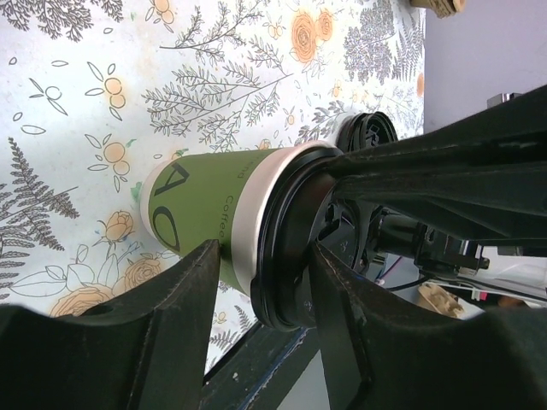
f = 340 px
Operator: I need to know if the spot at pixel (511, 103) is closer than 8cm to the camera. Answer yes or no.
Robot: no
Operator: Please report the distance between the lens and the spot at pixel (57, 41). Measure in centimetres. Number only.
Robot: 16.2
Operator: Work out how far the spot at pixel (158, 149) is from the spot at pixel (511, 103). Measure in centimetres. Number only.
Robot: 18.3
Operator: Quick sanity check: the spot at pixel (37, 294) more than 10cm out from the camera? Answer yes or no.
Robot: yes
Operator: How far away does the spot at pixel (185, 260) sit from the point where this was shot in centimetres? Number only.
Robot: 11.4
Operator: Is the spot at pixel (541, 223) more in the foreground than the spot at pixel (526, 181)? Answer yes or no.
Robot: no
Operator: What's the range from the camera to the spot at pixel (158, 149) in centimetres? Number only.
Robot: 21.3
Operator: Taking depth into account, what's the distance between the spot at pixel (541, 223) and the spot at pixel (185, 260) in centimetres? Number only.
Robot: 14.0
